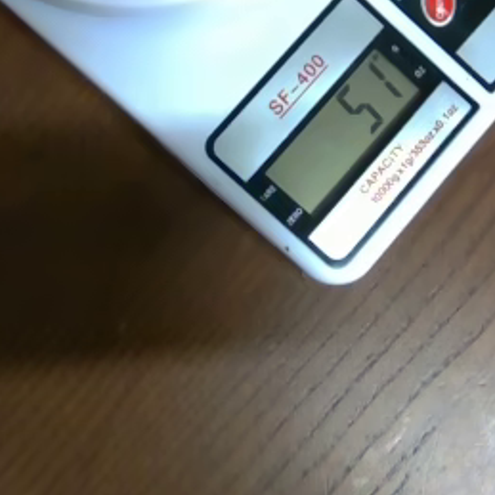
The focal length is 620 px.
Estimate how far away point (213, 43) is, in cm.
18.1
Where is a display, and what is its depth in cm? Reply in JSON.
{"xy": [344, 130], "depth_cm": 18.0}
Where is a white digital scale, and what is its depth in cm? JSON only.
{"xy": [318, 37], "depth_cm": 18.3}
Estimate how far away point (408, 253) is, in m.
0.189
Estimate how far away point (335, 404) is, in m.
0.182
